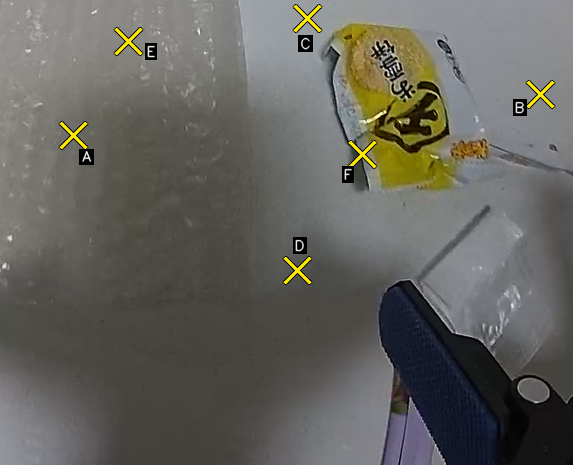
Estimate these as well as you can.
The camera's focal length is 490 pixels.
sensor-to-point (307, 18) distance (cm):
24.0
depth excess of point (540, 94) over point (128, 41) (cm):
7.9
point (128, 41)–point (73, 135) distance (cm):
5.6
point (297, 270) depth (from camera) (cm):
19.6
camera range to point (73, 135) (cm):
18.3
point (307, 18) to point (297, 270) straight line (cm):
13.4
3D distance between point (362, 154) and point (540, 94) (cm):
16.8
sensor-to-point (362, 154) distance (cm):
20.5
